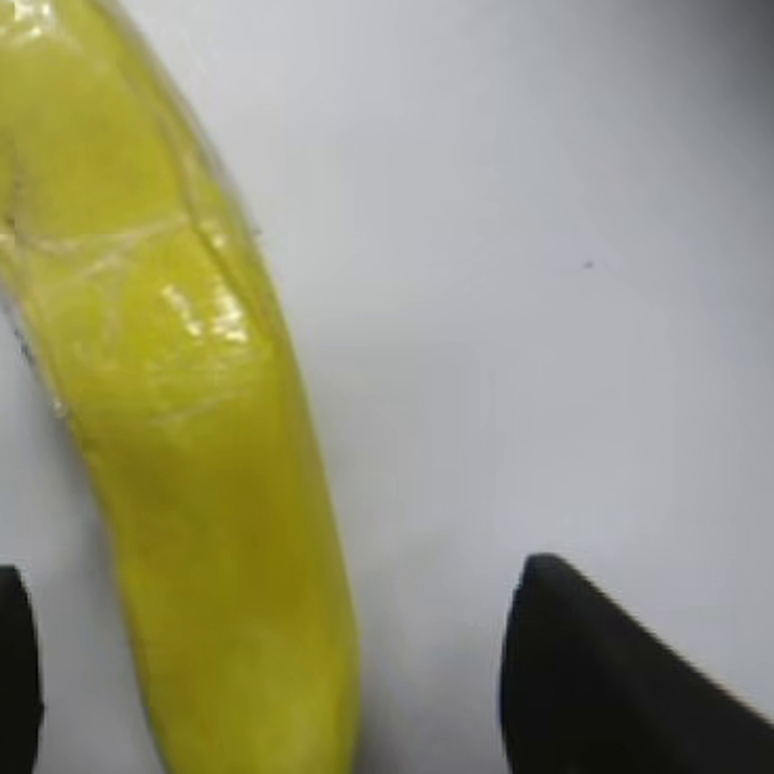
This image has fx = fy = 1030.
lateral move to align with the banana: Left 3.2 cm
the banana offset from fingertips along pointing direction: 3.6 cm
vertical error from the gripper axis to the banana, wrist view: Up 6.0 cm
